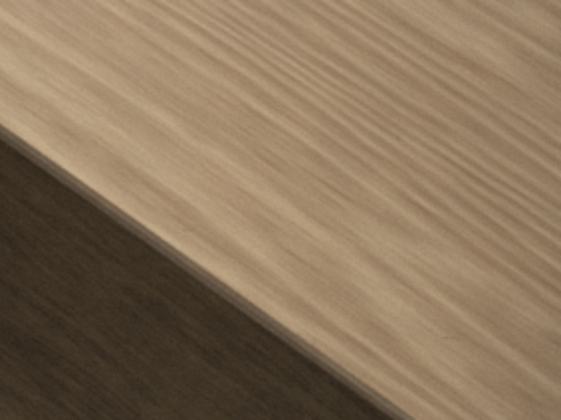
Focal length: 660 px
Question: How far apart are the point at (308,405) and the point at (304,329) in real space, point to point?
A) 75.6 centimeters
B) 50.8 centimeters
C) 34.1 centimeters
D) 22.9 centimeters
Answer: A)

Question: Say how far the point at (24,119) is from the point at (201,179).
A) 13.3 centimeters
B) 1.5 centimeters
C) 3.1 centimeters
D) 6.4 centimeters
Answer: D)

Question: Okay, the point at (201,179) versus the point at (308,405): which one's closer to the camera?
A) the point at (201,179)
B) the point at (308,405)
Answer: A)

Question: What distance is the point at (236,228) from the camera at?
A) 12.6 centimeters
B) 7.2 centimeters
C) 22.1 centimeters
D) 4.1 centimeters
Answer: C)

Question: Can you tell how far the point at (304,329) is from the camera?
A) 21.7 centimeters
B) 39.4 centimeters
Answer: A)

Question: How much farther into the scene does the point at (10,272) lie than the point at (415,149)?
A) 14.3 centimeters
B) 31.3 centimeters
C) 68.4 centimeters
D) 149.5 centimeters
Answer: C)

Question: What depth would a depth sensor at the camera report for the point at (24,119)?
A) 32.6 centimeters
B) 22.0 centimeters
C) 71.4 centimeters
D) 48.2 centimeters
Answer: B)

